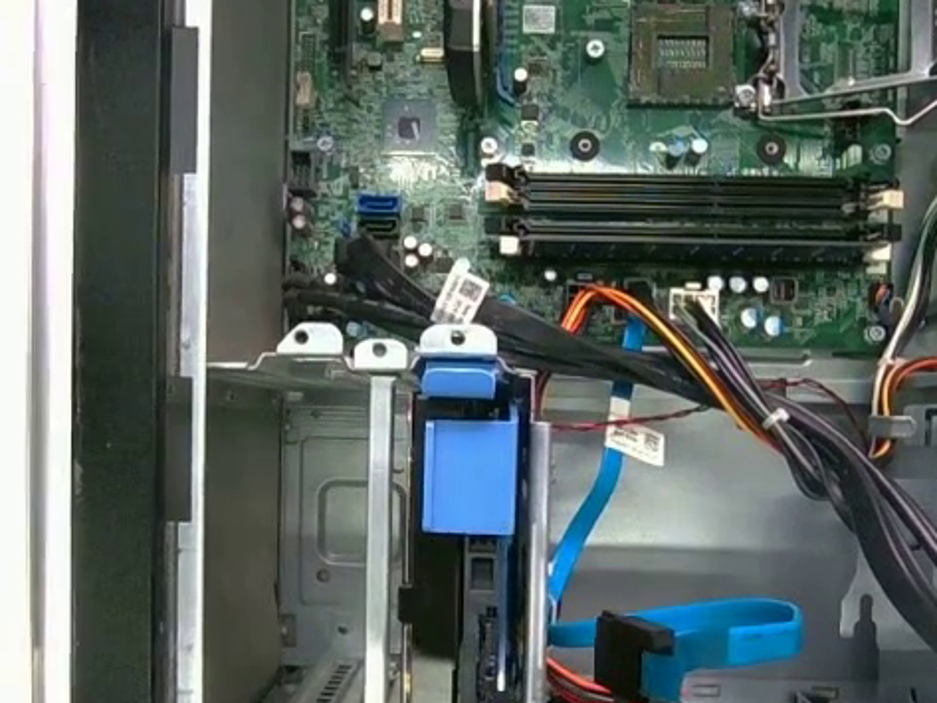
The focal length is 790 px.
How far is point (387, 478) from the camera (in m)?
0.185
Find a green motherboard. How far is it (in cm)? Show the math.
Position in the image: (619, 56)
Edge pixels: (293, 139), (895, 156)
Apparent size = √((895 - 293)² + (156 - 139)²) = 602 px
True size ≈ 24.4 cm
Depth = focal length × true size / apparent size = 790 × 24.4 / 602 = 32.0 cm
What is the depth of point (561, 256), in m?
0.314
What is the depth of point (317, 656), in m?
0.337
